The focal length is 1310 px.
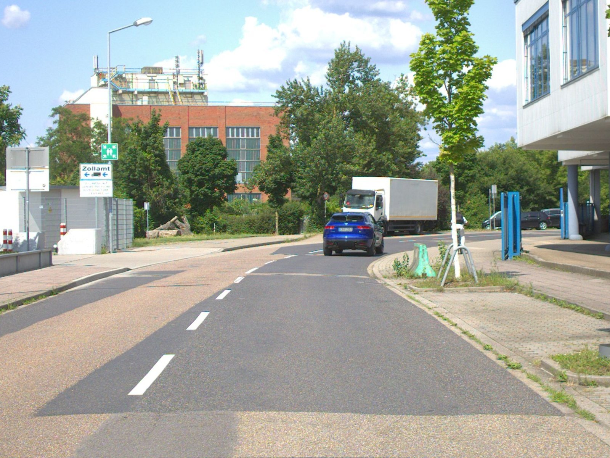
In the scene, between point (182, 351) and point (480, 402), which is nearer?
point (480, 402)

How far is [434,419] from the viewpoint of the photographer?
9.49 meters

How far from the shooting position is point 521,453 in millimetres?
8157

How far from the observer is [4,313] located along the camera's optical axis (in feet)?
65.6

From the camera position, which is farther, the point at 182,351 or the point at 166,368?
the point at 182,351

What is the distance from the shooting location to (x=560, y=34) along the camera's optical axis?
49.5 m

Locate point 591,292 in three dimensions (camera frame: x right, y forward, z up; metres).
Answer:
(5.03, 22.89, -1.11)

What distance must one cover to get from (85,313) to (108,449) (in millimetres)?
11754

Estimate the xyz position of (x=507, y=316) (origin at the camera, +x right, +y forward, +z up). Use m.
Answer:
(3.02, 19.43, -1.29)

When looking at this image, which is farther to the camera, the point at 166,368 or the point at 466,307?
the point at 466,307

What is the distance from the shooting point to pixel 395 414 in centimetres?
962

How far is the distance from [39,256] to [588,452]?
2752cm

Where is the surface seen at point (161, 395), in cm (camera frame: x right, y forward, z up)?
(-116, 1052, -133)

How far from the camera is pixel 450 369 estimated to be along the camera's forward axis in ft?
41.1

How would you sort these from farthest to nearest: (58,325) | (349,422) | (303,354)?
(58,325) > (303,354) > (349,422)

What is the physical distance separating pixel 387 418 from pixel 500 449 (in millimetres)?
1398

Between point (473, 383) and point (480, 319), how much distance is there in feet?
24.0

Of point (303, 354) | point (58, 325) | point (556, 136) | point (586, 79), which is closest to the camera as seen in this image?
point (303, 354)

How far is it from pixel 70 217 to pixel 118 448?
45736mm

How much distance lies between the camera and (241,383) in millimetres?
11219

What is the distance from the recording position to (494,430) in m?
8.95

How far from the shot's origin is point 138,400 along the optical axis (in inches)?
402

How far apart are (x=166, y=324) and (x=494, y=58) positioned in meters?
11.3
